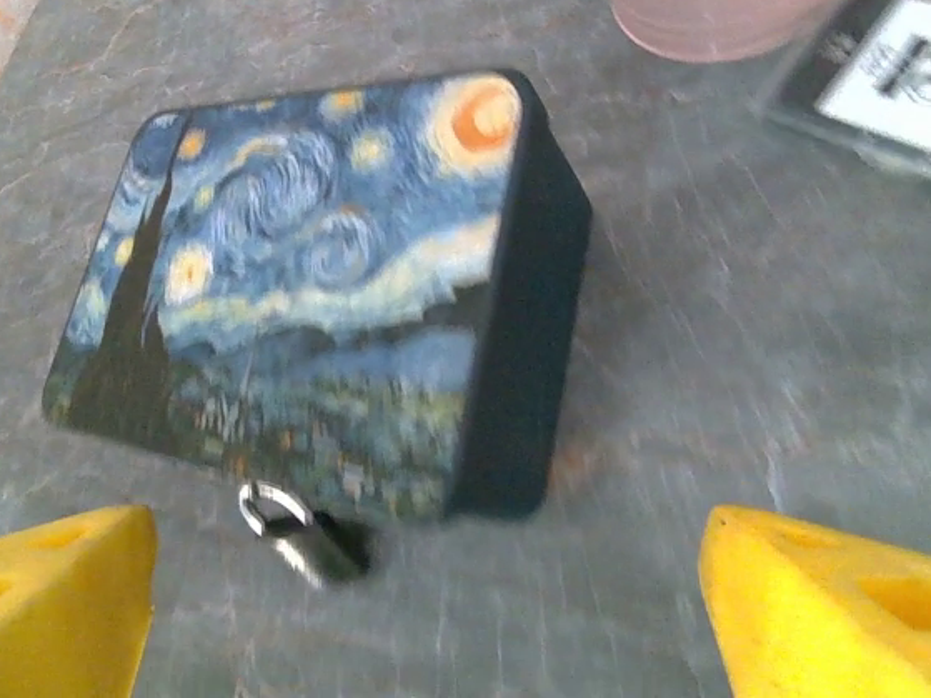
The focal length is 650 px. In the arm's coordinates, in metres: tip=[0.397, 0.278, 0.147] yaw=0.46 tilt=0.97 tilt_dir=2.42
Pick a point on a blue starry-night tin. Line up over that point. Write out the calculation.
Blue starry-night tin: at (323, 300)
Spot straight below the gripper: (632, 558)
Gap right in the image ≈ -0.062 m
Gap up in the image ≈ 0.069 m
Image right, in the arm's axes = (cos(yaw), sin(yaw)) = (cos(0.46), sin(0.46)) = (0.896, 0.444)
Image up, in the arm's axes = (-sin(yaw), cos(yaw)) = (-0.444, 0.896)
Move = gap right · image right + gap up · image up = -0.062 · (0.896, 0.444) + 0.069 · (-0.444, 0.896) = (-0.086, 0.034) m
Target = tip + move = (0.397, 0.278) + (-0.086, 0.034) = (0.311, 0.312) m
Distance to move = √((-0.086)² + 0.034²) = 0.092 m
Lined up before the move (within 0.02 m)? 0.092 ≥ 0.02, so no
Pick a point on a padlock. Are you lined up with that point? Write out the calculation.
Padlock: at (307, 535)
Spot straight below the gripper: (632, 558)
Gap right in the image ≈ -0.100 m
Gap up in the image ≈ 0.007 m
Image right, in the arm's axes = (cos(yaw), sin(yaw)) = (cos(0.46), sin(0.46)) = (0.896, 0.444)
Image up, in the arm's axes = (-sin(yaw), cos(yaw)) = (-0.444, 0.896)
Move = gap right · image right + gap up · image up = -0.100 · (0.896, 0.444) + 0.007 · (-0.444, 0.896) = (-0.093, -0.038) m
Target = tip + move = (0.397, 0.278) + (-0.093, -0.038) = (0.304, 0.240) m
Distance to move = √((-0.093)² + (-0.038)²) = 0.100 m
Lined up (within 0.02 m)? 0.100 ≥ 0.02, so no
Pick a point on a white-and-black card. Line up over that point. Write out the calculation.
White-and-black card: at (888, 65)
Spot straight below the gripper: (632, 558)
Gap right in the image ≈ 0.098 m
Gap up in the image ≈ 0.140 m
Image right, in the arm's axes = (cos(yaw), sin(yaw)) = (cos(0.46), sin(0.46)) = (0.896, 0.444)
Image up, in the arm's axes = (-sin(yaw), cos(yaw)) = (-0.444, 0.896)
Move = gap right · image right + gap up · image up = 0.098 · (0.896, 0.444) + 0.140 · (-0.444, 0.896) = (0.026, 0.169) m
Target = tip + move = (0.397, 0.278) + (0.026, 0.169) = (0.423, 0.447) m
Distance to move = √(0.026² + 0.169²) = 0.171 m
Lined up before the move (within 0.02 m)? 0.171 ≥ 0.02, so no
